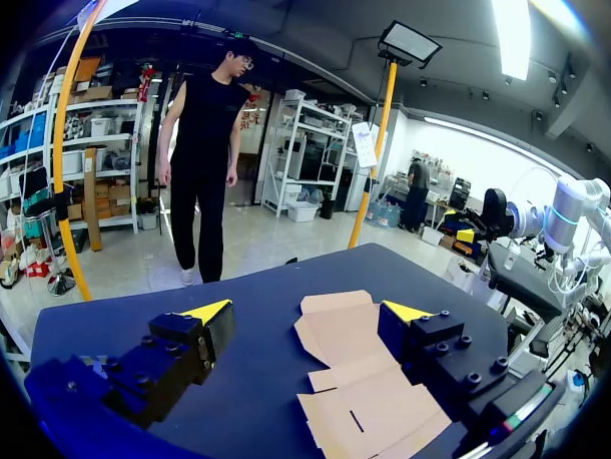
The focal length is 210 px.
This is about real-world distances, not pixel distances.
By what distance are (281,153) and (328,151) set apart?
3.096 ft

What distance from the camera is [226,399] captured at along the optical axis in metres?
0.209

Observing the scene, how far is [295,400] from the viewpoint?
234 millimetres

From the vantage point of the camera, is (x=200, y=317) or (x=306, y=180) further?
(x=306, y=180)

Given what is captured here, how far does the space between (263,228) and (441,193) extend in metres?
3.724

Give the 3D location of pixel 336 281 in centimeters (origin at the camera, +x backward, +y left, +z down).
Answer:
(-55.8, -8.3, 14.0)

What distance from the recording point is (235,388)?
0.231 m

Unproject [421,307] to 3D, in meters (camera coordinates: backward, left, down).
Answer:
(-0.494, -0.319, 0.216)

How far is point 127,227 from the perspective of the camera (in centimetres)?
182.8

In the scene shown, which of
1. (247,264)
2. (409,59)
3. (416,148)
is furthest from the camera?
(416,148)

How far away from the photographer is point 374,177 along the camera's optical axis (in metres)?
1.048

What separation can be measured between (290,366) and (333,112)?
3.678m

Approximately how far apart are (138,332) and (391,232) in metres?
3.897

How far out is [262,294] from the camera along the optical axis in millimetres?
450

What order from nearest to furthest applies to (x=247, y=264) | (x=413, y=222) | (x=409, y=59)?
(x=409, y=59)
(x=247, y=264)
(x=413, y=222)

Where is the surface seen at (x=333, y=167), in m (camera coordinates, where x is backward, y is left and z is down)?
(-3.697, -0.497, -1.116)

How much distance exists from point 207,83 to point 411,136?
15.847 feet

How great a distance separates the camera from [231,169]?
3.992 feet

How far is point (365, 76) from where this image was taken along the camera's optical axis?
3.269 meters

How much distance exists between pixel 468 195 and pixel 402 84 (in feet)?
9.834

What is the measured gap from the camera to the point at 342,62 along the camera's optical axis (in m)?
2.836

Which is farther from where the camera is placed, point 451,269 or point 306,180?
point 306,180

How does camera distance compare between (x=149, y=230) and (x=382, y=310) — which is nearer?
(x=382, y=310)
